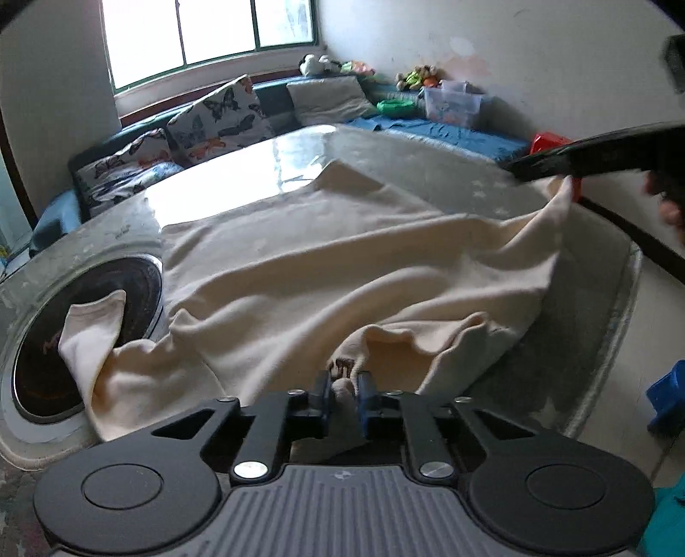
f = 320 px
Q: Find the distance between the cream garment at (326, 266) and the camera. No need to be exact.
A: Its depth is about 10 in.
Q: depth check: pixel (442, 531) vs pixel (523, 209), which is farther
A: Pixel (523, 209) is the farther one.
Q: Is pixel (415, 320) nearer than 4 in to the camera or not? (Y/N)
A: N
